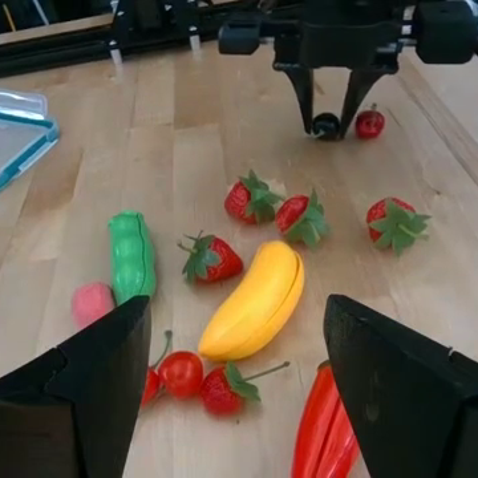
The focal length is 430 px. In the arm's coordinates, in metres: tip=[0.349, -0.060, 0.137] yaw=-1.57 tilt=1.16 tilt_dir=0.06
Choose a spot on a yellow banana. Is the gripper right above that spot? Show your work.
Yellow banana: at (254, 299)
Going straight down, the gripper lands: below the picture
Offset right in the picture ~ 0.004 m
Offset up in the picture ~ 0.091 m
Picture right, in the arm's axes = (cos(yaw), sin(yaw)) = (cos(-1.57), sin(-1.57)) = (0.001, -1.000)
Picture up, in the arm's axes = (-sin(yaw), cos(yaw)) = (1.000, 0.001)
Move = offset right * picture right + offset up * picture up = 0.004 * (0.001, -1.000) + 0.091 * (1.000, 0.001) = (0.091, -0.004) m
Goal = tip + move = (0.349, -0.060) + (0.091, -0.004) = (0.440, -0.064) m
Length of the move = sqrt(0.091**2 + (-0.004)**2) = 0.091 m
Lined up (within 0.02 m)? 0.091 >= 0.02, so no
